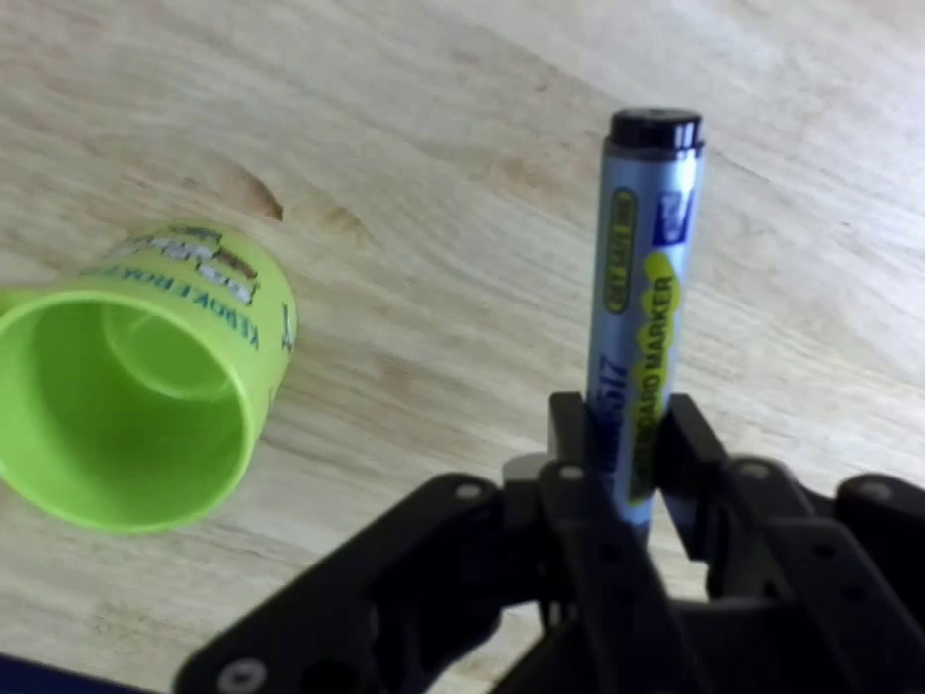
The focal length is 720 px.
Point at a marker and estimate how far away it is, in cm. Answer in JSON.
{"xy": [651, 156], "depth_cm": 12.8}
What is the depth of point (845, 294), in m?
0.335
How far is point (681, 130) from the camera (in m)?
0.127
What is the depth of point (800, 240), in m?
0.323
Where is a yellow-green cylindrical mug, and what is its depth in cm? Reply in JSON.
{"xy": [120, 372], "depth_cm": 30.2}
